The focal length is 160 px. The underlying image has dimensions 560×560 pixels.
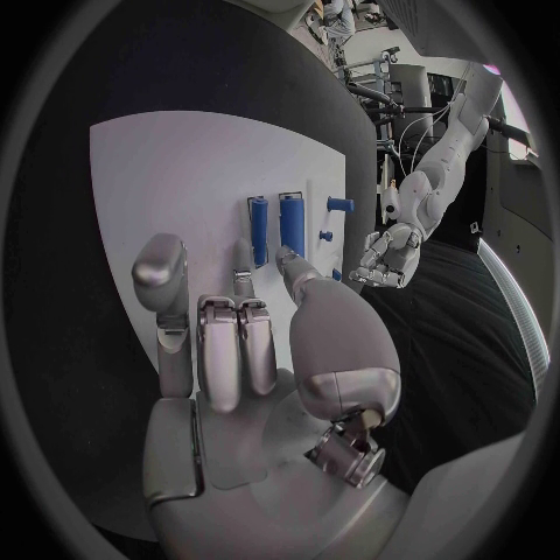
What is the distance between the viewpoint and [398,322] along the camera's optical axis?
0.802 metres

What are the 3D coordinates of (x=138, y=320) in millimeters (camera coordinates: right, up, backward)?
(-104, -24, -90)

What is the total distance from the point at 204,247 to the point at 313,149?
0.191 metres

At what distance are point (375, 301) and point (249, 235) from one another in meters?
1.105

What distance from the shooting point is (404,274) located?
0.252 metres

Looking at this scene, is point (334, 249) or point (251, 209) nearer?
point (251, 209)

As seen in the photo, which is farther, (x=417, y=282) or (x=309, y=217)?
(x=417, y=282)

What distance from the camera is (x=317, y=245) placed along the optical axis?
0.803ft

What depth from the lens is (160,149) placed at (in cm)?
7.9

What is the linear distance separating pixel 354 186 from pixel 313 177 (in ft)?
0.712

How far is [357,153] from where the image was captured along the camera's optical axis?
34.3 centimetres

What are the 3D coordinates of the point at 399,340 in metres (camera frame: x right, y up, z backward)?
(0.695, -0.272, -0.703)

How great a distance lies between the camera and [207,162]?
10.7 centimetres

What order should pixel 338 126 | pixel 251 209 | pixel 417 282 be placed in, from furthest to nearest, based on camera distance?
pixel 417 282
pixel 338 126
pixel 251 209

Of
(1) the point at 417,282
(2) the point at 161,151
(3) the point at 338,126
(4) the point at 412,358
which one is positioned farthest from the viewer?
(1) the point at 417,282

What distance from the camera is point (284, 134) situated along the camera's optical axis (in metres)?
0.156

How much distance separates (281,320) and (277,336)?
0.020 m

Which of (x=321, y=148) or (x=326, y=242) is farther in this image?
(x=326, y=242)

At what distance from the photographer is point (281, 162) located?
16.3 cm

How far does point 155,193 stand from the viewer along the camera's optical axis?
85 millimetres

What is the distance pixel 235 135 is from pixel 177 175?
0.198 feet

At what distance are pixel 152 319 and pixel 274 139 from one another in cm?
18.4

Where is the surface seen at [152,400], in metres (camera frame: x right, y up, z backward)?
(-0.119, -0.093, -0.106)
